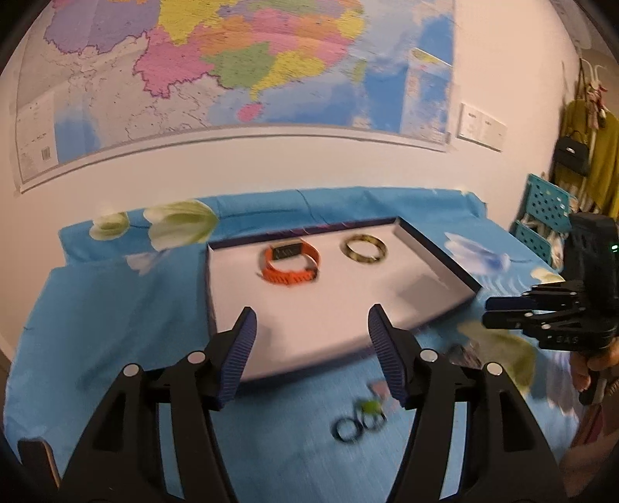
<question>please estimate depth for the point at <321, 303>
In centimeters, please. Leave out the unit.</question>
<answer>25</answer>
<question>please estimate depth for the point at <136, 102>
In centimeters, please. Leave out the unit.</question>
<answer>23</answer>
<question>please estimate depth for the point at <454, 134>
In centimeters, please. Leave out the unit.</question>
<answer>43</answer>
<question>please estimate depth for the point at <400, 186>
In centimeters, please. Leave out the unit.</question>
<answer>47</answer>
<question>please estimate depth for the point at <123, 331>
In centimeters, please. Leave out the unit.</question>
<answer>18</answer>
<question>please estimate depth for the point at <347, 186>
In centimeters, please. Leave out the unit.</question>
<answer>43</answer>
